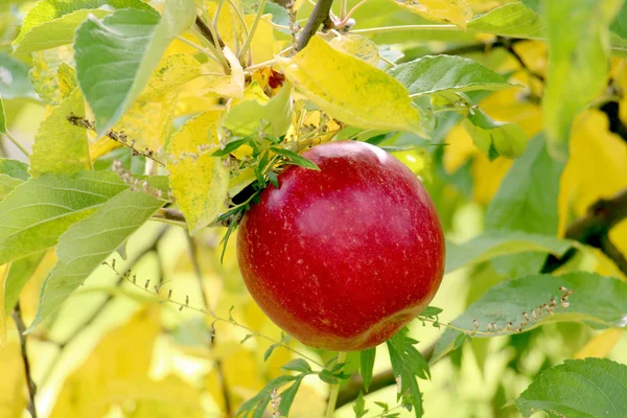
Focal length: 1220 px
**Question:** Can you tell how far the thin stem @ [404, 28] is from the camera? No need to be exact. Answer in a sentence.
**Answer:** From the lens, the thin stem @ [404, 28] is about 51 cm away.

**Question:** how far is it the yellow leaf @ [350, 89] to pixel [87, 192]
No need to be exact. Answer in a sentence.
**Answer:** In the real scene, the yellow leaf @ [350, 89] and pixel [87, 192] are separated by 13 cm, point to point.

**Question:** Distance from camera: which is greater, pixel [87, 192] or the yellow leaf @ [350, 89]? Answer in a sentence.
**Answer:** When pixel [87, 192] and the yellow leaf @ [350, 89] are compared by camera distance, the farther is pixel [87, 192].

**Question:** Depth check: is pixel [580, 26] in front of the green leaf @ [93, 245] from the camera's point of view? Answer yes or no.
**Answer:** Yes

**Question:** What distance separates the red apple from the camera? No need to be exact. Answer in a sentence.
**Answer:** The camera depth at the red apple is 46 cm.

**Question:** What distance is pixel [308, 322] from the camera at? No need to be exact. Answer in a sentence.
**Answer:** Measured from the camera, pixel [308, 322] is 47 cm away.

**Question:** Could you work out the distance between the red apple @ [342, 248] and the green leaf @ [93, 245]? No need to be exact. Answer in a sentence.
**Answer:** Measured in 3D, the distance from the red apple @ [342, 248] to the green leaf @ [93, 245] is 10 cm.

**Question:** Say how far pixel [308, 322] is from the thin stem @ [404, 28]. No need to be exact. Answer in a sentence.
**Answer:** The Euclidean distance from pixel [308, 322] to the thin stem @ [404, 28] measures 13 cm.

